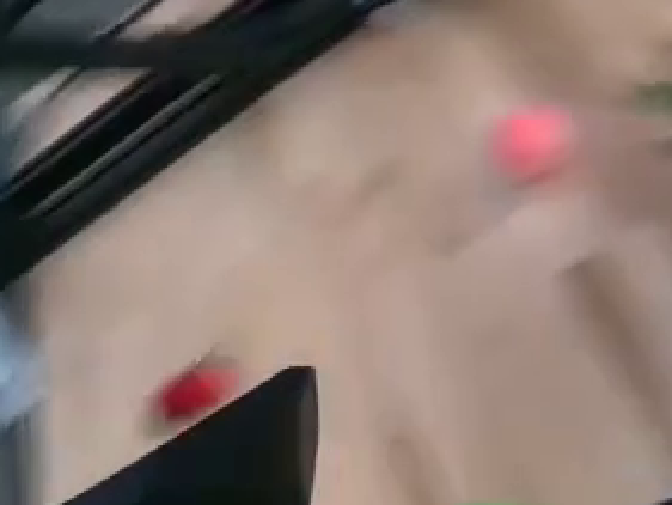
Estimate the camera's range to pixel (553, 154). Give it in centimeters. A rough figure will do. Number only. 35
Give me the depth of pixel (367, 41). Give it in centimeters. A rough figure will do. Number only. 47
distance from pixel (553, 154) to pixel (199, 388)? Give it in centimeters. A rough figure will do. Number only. 21
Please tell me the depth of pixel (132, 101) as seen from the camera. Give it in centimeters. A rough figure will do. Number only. 55
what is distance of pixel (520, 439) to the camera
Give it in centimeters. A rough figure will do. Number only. 31
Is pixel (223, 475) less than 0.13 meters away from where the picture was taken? Yes.
